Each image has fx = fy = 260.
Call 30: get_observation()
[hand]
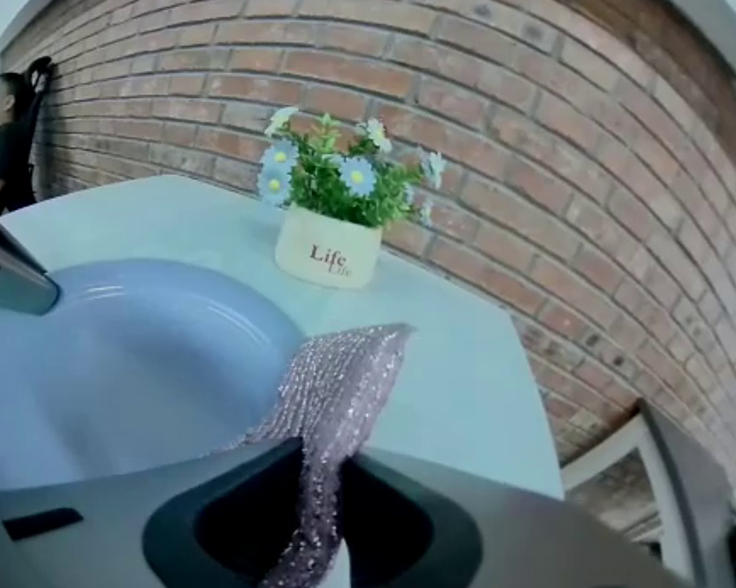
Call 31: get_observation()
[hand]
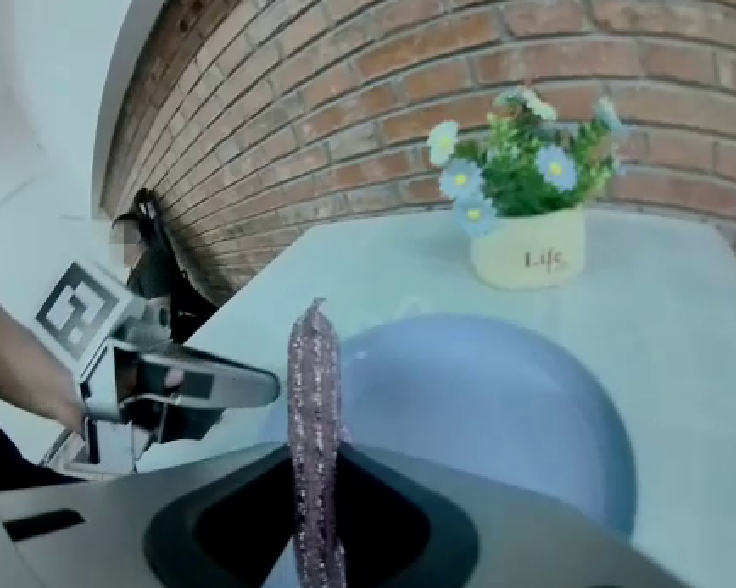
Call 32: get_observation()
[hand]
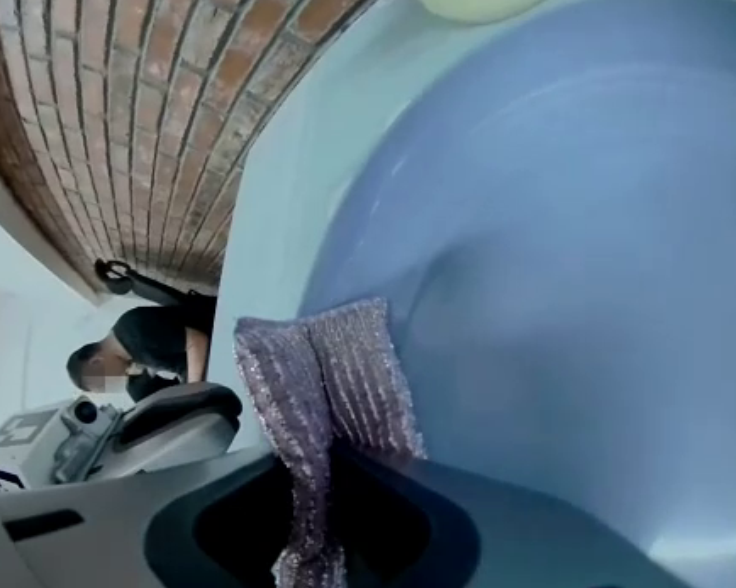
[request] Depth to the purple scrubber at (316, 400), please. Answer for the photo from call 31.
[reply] 85 mm
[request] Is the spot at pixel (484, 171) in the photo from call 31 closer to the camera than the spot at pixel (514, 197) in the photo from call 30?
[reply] Yes
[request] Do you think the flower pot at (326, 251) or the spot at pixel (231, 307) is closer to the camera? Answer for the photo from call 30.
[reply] The spot at pixel (231, 307)
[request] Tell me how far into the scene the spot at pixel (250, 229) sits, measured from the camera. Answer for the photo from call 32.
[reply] 317 mm
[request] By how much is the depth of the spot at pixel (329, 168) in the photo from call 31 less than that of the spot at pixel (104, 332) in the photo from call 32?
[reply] 1082 mm
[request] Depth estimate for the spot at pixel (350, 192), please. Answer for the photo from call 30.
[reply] 210 mm
